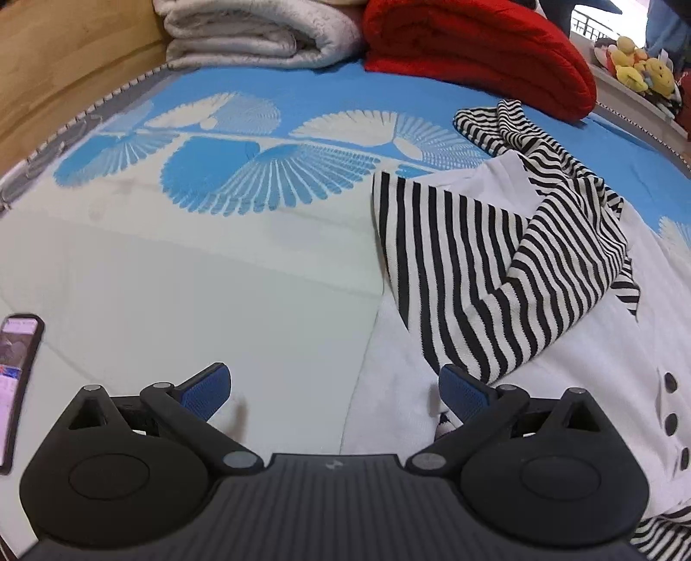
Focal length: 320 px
how far away is the spot at (505,288) from the camera in this shot
Answer:
That's 223 mm.
From where this photo was taken, how far away is the spot at (364,424)?
Answer:
Approximately 182 mm.
How far away does the spot at (368,291) sit from the point where this was shot?
Answer:
About 244 mm.
Work out how far the spot at (307,41) is from the camera's viewpoint.
Answer:
Approximately 569 mm.
